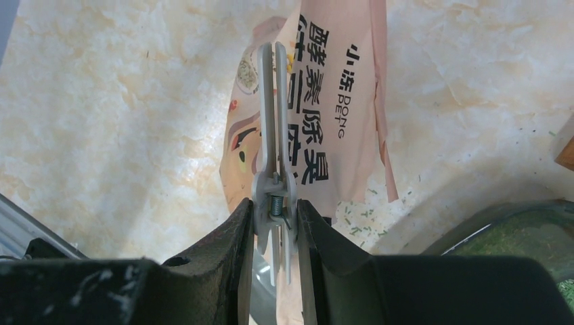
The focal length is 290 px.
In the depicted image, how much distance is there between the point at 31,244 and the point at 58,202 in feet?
0.283

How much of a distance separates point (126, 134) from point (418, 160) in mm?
377

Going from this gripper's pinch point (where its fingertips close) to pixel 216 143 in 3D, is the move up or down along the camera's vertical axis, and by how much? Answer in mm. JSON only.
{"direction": "up", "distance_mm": 47}

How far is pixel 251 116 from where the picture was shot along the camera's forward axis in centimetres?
27.1

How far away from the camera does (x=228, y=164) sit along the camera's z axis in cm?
26.2

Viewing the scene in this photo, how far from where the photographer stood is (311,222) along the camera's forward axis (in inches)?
4.29

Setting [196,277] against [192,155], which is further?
[192,155]

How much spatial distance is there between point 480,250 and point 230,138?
0.244 metres

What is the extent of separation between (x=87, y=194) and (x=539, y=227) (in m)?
0.539

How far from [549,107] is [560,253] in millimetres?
158

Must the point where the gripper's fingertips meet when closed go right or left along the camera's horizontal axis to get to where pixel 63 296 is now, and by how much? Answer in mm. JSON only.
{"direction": "left", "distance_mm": 20}

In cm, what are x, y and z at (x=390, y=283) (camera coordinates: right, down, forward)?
(1.2, 1.4, 3.4)

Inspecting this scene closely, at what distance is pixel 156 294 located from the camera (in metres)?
0.038

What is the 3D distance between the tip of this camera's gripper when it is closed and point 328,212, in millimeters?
77

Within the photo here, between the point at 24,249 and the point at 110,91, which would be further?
the point at 24,249

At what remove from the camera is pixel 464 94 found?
1.012ft

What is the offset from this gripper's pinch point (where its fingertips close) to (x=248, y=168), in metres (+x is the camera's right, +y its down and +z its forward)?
(-0.027, -0.017, 0.085)

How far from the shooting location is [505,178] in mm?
311

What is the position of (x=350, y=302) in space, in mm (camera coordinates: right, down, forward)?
(11, 23, 49)

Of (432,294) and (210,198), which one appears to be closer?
(432,294)

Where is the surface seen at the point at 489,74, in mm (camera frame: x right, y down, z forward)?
(211, -93, 301)

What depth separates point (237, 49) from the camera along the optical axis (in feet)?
1.158

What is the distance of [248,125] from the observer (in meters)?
0.261

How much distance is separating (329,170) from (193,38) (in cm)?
26.0

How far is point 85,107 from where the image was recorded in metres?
0.408

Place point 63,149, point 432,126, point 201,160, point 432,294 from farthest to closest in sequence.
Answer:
point 63,149 → point 201,160 → point 432,126 → point 432,294

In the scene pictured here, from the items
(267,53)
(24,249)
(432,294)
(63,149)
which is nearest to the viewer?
(432,294)
